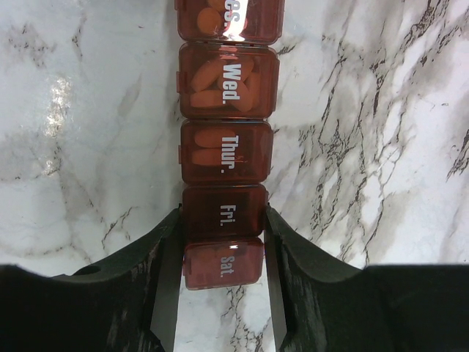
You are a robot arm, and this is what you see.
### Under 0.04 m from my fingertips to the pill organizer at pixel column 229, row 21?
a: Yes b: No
b

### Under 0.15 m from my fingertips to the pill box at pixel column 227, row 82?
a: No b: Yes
b

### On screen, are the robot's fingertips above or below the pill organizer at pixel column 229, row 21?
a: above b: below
b

